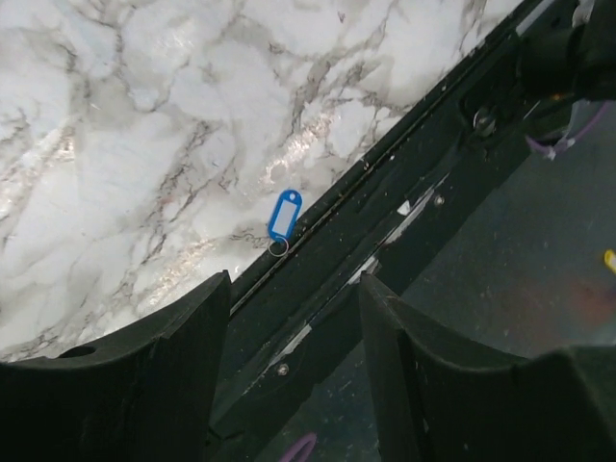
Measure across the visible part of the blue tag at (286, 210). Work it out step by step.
Real size ≈ 4.9 cm
Edge pixels: (275, 241), (294, 190)
Apparent size = √((294 - 275)² + (241 - 190)²) = 54 px
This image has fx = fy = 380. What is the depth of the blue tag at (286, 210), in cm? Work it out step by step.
Distance = focal length × real size / apparent size = 380 × 4.9 / 54 = 34.5 cm
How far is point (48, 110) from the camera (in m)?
0.263
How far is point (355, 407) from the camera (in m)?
0.418
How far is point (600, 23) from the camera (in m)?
0.317
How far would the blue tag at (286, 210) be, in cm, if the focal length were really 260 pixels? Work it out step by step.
Distance = focal length × real size / apparent size = 260 × 4.9 / 54 = 23.6 cm
